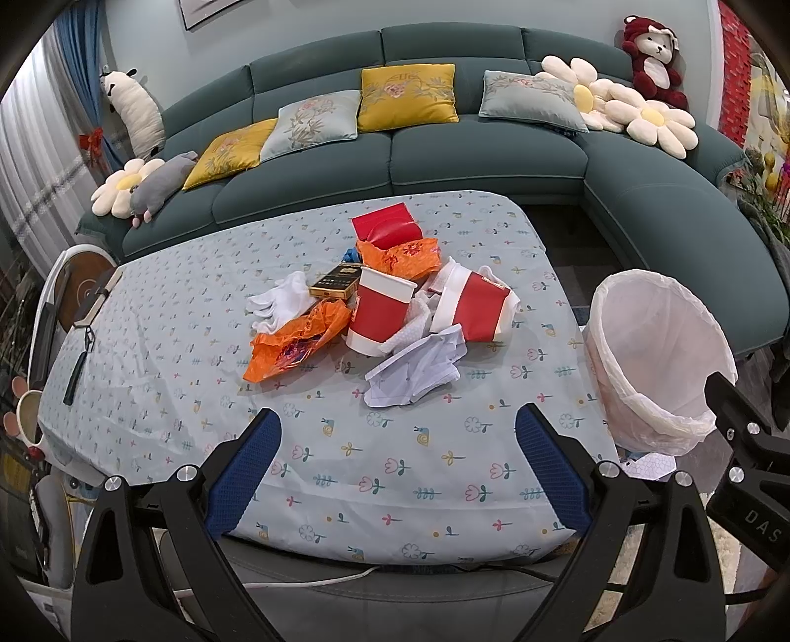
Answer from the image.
Query: Can I get the width of the red cup at (382, 295), in m?
Result: 0.052 m
Query: Could you tell me how long the red cup at (382, 295) is in the real world, in m?
Result: 0.086 m
Query: Which is nearer to us in this shot, the red cup at (382, 295) or the orange wrapper at (281, 350)?
Result: The red cup
